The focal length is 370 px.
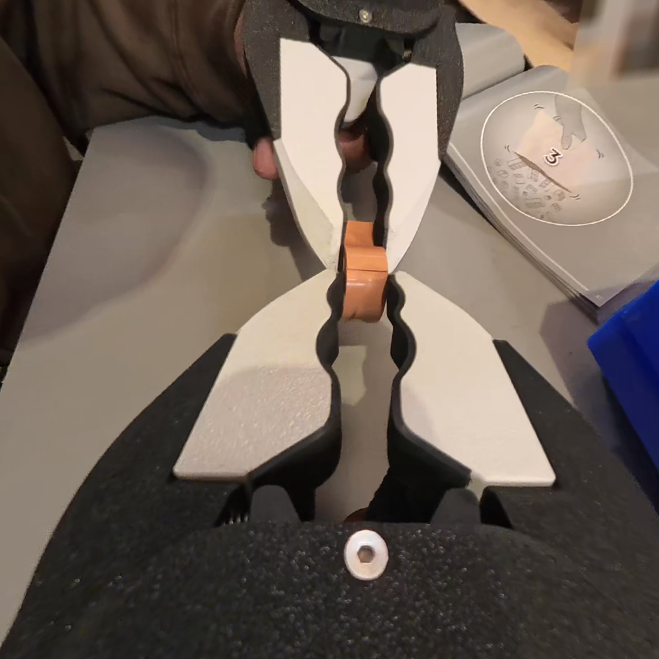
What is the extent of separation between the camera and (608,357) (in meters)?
0.14

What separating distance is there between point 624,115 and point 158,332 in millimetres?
366

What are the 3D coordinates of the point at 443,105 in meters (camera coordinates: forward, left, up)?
(0.148, -0.051, 0.099)

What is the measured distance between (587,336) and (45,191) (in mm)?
340

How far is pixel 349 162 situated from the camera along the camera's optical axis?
0.20 m

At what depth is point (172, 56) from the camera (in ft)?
0.77

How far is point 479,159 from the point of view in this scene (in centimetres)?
22.3

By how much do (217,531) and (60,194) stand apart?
290 millimetres

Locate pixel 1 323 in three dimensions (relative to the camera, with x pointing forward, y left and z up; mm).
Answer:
(220, 175, 5)

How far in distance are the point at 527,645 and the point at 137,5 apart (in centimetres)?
32.9

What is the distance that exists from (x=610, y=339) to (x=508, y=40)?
263 mm

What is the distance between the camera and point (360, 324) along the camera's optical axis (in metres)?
0.20

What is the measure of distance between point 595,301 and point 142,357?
0.807 ft

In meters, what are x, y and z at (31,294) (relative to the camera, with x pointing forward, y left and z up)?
(0.244, 0.179, 0.023)

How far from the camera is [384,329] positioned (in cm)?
20.0

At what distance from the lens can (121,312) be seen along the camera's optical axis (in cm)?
22.1

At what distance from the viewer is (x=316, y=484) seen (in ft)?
0.26

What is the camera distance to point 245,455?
0.231 ft
